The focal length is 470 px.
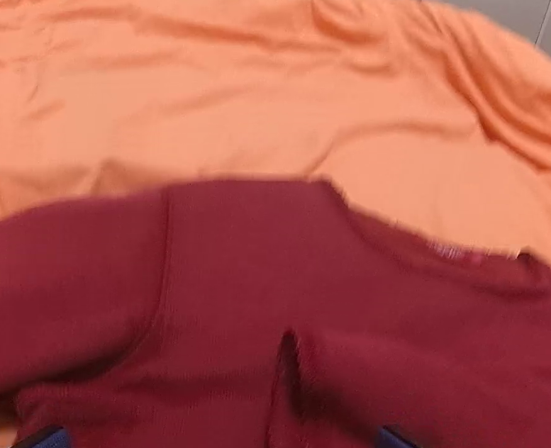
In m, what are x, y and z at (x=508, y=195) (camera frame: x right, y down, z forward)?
(0.248, -0.040, 0.460)

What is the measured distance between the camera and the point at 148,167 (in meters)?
0.276

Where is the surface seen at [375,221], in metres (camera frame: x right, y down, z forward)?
(0.065, -0.003, 0.303)

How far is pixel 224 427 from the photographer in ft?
0.536

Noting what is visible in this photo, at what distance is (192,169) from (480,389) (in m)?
0.214

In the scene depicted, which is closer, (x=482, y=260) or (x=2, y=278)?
(x=2, y=278)

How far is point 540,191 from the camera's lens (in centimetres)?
49.4

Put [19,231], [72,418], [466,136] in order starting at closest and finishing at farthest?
[72,418] → [19,231] → [466,136]

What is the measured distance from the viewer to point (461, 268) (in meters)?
0.288

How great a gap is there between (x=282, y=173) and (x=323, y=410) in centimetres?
21.3

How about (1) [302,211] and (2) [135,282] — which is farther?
(1) [302,211]

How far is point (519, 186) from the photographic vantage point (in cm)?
49.3

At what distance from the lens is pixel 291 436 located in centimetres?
16.4

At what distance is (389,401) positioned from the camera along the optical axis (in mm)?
174

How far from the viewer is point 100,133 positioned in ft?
1.142

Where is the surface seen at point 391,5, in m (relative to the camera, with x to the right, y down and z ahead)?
(0.202, -0.379, 0.730)

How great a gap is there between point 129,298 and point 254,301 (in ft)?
0.185

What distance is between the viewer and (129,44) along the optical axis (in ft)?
1.869

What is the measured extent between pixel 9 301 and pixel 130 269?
5.8 cm

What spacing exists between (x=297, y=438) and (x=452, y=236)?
0.234 m

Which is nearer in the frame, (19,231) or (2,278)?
(2,278)

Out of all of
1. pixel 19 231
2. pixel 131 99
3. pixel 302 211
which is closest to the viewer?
pixel 19 231

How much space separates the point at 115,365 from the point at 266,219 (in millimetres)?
116
